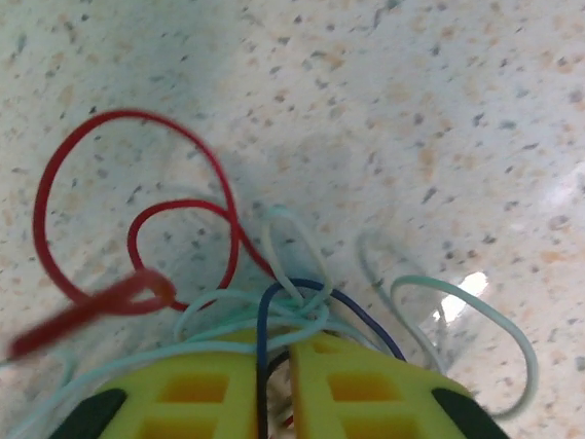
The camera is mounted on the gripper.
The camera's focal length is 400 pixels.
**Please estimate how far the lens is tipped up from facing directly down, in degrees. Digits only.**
5

